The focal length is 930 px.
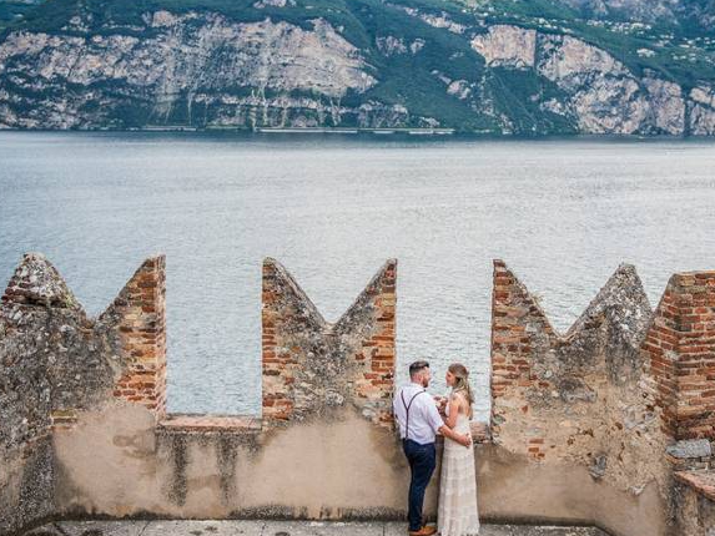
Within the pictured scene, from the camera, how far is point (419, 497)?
9009 mm

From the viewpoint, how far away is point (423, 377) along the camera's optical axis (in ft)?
29.0

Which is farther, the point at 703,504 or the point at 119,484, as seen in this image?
the point at 119,484

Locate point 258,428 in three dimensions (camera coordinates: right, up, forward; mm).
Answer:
(-974, -1593, 9401)

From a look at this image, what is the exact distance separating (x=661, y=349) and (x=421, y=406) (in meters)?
2.30

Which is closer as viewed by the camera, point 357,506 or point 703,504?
point 703,504

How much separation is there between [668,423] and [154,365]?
16.2 ft

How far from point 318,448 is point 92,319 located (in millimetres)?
2578

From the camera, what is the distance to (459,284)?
50.8m

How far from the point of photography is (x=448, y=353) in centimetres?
3639

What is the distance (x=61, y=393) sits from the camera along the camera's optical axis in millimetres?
9472

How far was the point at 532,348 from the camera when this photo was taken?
922cm

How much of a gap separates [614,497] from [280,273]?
392 centimetres

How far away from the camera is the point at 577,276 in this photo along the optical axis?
175 ft

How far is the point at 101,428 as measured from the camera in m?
9.48

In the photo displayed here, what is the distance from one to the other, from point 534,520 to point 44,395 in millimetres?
5025

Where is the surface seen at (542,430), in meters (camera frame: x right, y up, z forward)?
(1.85, -1.63, 9.30)

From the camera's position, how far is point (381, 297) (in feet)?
29.6

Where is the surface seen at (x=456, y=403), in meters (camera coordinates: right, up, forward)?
(0.94, -1.28, 8.83)

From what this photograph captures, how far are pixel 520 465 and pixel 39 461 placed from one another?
15.6 feet
